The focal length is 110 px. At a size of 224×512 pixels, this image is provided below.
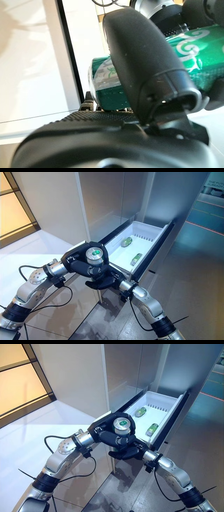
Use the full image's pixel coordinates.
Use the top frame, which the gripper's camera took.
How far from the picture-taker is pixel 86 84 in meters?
0.363

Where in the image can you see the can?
[108, 91]
